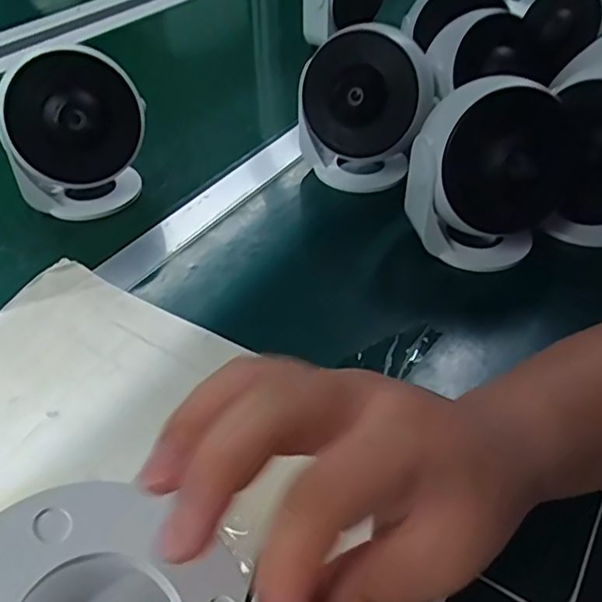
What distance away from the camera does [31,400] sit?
0.378 meters

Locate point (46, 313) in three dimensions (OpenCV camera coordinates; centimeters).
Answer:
(-18.4, 0.9, 43.0)

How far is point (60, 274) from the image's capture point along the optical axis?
0.453 m

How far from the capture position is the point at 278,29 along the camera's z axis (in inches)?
50.28

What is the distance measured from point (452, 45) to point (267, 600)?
51.6 cm

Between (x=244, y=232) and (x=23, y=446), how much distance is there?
24.5 centimetres

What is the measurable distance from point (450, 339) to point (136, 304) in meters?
0.231

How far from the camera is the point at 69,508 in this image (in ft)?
0.593

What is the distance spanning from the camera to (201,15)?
4.422 ft

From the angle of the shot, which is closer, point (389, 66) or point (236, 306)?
point (236, 306)

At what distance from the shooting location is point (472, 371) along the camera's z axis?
40.1cm

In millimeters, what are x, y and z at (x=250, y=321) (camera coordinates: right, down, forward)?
(-37, 15, 428)

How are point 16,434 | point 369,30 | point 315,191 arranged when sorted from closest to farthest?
point 16,434, point 369,30, point 315,191

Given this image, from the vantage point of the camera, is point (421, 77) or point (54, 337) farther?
point (421, 77)

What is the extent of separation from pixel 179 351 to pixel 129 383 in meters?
0.041

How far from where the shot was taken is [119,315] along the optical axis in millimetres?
433

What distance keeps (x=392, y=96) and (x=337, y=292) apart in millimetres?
184

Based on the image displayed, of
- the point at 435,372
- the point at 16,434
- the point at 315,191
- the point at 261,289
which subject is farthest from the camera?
the point at 315,191

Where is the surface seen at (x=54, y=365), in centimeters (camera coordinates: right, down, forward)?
(-16.5, 4.3, 39.9)

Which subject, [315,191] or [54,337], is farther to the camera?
[315,191]

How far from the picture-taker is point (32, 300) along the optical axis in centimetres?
43.7

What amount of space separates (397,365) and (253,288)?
0.125 metres

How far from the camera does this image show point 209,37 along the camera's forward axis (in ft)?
4.528
